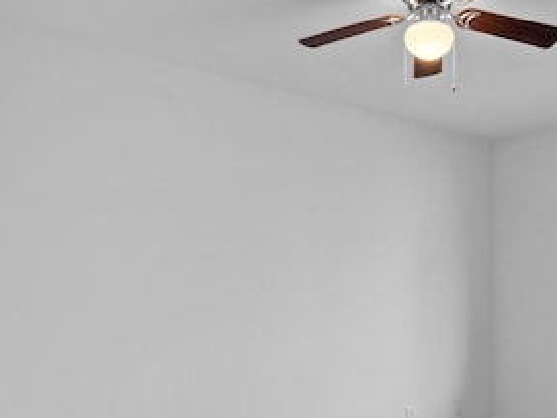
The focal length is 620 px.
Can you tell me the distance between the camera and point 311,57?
3324 mm

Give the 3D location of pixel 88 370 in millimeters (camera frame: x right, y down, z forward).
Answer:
(-897, 795, 3168)

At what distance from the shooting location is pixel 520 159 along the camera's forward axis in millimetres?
4539

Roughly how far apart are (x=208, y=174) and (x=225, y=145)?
206mm

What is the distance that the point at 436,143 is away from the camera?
4524mm

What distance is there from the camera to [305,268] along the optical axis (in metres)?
3.85

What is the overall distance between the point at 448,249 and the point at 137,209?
2.27 metres

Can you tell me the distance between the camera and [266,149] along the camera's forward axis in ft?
12.5

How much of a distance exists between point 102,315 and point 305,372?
123 centimetres

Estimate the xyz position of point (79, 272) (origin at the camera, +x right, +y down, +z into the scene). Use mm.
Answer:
(-930, 322, 3211)

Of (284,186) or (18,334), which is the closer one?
(18,334)

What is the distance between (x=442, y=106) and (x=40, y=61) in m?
2.26

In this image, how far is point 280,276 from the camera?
12.3 ft

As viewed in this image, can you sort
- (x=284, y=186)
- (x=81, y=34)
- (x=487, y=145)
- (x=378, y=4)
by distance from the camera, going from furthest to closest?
(x=487, y=145)
(x=284, y=186)
(x=81, y=34)
(x=378, y=4)

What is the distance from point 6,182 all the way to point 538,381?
3.55 metres

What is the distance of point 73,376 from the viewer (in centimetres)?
313

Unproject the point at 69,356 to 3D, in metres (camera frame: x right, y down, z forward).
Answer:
(-0.97, 0.72, 3.14)

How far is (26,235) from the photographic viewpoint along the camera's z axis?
3122 millimetres

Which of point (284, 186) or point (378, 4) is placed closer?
point (378, 4)

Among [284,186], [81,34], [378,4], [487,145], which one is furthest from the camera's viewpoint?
[487,145]

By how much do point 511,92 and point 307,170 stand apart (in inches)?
52.2

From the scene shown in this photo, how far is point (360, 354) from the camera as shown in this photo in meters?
3.99

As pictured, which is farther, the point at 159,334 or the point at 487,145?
the point at 487,145
